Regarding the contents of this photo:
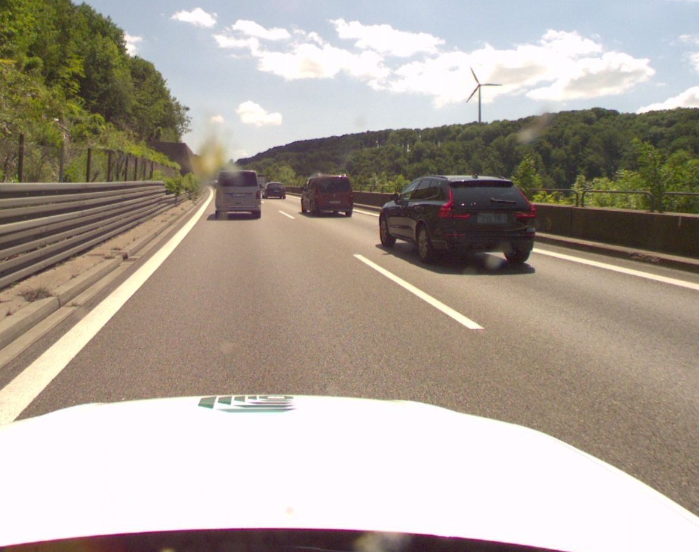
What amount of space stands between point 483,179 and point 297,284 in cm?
381

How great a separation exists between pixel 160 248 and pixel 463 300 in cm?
743

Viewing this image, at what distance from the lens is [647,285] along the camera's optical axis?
366 inches

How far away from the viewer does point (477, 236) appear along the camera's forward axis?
10172 millimetres

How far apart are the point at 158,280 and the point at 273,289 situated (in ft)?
6.17

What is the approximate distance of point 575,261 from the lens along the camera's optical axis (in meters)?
11.8

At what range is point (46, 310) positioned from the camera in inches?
248

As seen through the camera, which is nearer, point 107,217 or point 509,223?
point 509,223

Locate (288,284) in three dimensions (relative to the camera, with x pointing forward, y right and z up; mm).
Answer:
(8733, -952, -112)

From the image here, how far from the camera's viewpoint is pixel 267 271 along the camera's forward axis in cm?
974

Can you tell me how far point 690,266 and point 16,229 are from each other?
10.4m

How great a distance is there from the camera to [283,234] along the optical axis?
53.7 ft

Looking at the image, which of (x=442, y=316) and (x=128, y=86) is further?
(x=128, y=86)

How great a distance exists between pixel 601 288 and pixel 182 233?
35.6 ft

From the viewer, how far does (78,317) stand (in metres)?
6.31

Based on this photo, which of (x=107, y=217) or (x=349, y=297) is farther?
(x=107, y=217)

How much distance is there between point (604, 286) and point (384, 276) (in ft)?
9.87

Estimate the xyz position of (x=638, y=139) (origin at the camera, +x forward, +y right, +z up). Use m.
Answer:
(19.48, 8.62, 4.27)

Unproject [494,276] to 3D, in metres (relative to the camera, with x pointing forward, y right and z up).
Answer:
(9.82, 2.14, 0.05)

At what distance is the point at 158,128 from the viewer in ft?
235

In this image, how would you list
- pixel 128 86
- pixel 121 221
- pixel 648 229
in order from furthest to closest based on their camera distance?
pixel 128 86
pixel 121 221
pixel 648 229

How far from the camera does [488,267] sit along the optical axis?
35.6 feet

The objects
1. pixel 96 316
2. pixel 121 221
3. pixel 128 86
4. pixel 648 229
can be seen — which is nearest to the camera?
pixel 96 316
